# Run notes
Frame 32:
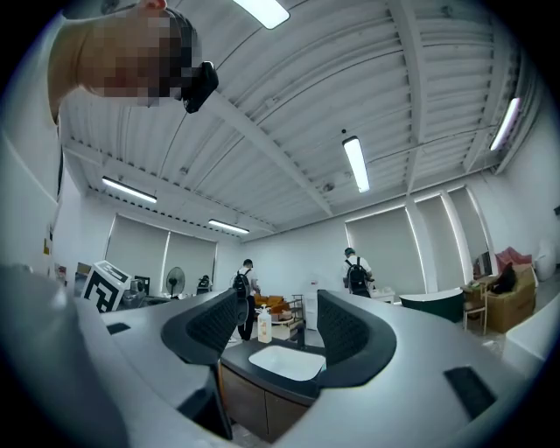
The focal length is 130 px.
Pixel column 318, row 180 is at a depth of 7 ft.
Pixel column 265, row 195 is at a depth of 9 ft.
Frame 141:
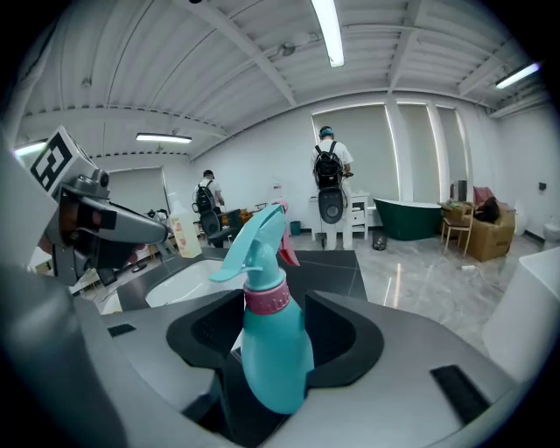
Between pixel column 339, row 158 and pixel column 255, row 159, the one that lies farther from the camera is pixel column 255, row 159.
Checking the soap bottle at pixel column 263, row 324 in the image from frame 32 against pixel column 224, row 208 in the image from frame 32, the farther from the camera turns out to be pixel column 224, row 208 in the image from frame 32.
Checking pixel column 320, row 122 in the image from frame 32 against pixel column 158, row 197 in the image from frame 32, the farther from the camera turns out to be pixel column 158, row 197 in the image from frame 32.
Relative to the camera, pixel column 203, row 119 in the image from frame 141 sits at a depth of 7 ft.
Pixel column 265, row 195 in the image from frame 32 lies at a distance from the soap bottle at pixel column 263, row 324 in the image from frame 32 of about 7 ft.
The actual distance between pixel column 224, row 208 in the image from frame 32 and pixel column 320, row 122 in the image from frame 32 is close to 8 ft.
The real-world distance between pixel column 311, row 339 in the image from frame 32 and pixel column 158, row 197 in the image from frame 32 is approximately 15 ft.
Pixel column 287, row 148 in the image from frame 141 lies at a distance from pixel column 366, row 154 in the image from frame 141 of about 5 ft.
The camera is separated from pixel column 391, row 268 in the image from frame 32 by 7 ft.
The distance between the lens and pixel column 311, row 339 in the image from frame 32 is 7 ft.
